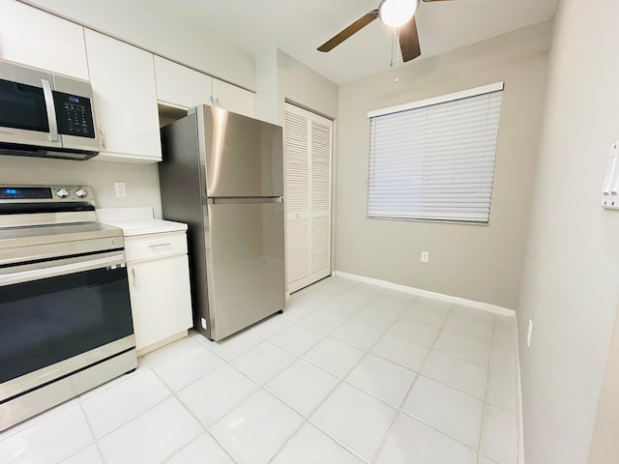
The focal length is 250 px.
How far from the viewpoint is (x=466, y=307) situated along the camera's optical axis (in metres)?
2.53

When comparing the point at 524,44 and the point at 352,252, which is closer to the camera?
the point at 524,44

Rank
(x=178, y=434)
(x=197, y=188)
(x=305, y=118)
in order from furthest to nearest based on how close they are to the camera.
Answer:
(x=305, y=118)
(x=197, y=188)
(x=178, y=434)

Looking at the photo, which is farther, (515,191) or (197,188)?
(515,191)

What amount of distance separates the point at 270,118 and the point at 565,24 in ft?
6.85

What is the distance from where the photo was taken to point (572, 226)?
840mm

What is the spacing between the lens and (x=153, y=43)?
5.95 feet

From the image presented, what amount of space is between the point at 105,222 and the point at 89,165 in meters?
0.42

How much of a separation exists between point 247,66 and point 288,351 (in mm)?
2602

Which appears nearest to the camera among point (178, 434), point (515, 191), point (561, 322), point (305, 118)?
point (561, 322)

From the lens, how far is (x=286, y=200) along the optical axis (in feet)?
8.86

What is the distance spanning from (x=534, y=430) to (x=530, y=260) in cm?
121

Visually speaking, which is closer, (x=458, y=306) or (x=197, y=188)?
(x=197, y=188)

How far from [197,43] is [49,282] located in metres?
2.00

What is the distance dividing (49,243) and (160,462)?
117cm

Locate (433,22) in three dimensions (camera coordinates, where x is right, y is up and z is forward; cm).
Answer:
(98, 166, 198)

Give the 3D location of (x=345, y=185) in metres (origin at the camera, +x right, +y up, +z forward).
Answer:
(0.48, 0.62, 3.29)

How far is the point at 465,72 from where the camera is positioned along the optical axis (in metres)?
2.35

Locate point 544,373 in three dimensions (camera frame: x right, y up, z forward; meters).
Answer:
(0.88, -0.53, 0.94)

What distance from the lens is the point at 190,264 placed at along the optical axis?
2031 mm

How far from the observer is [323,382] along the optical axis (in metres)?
1.54

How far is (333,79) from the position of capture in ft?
9.91

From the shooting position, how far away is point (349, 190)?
326cm
